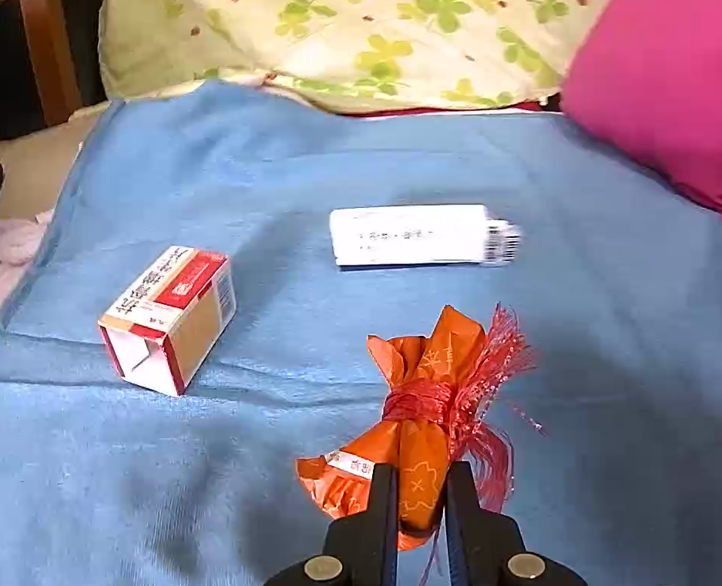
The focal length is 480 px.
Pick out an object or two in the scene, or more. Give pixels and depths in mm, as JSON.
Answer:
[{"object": "pink cushion", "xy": [693, 66], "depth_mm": 365}, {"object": "blue blanket", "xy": [609, 366], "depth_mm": 238}, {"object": "red-and-white carton", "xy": [169, 320], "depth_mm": 239}, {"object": "flat white box", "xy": [416, 236], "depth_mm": 309}]

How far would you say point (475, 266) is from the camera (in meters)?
0.32

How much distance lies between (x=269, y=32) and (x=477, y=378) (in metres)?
0.75

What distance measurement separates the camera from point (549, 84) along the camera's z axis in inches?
29.58

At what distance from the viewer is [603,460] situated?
19.4 centimetres

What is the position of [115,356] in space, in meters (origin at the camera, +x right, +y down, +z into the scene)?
(-0.146, 0.033, 0.252)

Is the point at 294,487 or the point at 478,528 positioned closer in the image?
the point at 478,528

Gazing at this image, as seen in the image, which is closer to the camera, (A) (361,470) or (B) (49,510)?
(A) (361,470)

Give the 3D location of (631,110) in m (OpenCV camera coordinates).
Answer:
(0.306, -0.226, 0.460)

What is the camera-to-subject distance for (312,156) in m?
0.51

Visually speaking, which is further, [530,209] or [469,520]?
[530,209]

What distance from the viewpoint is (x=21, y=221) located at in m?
0.51

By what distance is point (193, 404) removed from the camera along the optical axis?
9.92 inches

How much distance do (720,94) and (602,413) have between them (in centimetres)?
38.2

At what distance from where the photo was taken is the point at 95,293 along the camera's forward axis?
35.1 centimetres

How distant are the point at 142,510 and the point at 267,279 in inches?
7.32

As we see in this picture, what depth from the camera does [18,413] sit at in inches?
9.93

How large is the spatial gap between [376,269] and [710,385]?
23.4 centimetres
